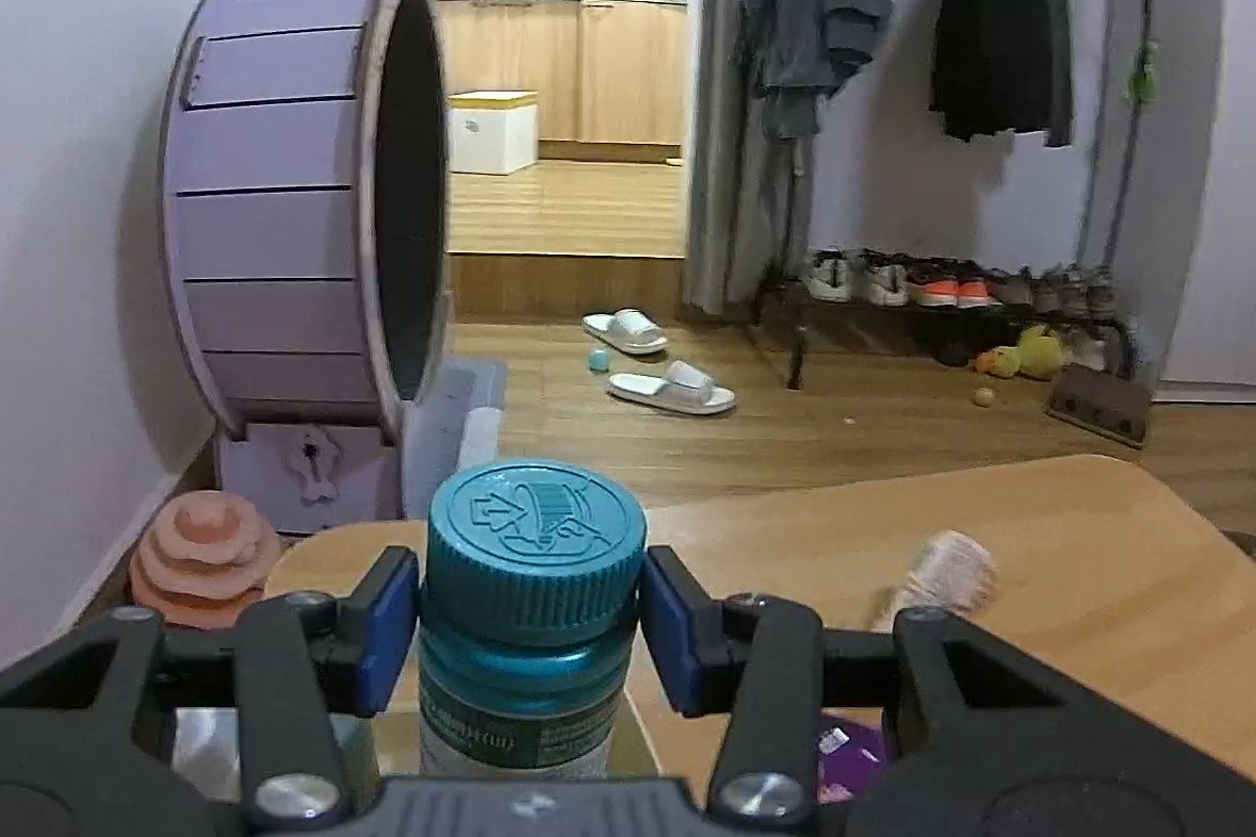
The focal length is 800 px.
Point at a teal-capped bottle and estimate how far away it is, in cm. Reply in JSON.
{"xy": [529, 611], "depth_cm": 12.4}
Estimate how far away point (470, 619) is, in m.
0.13
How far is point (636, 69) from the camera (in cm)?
313.9
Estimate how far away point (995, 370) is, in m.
1.73
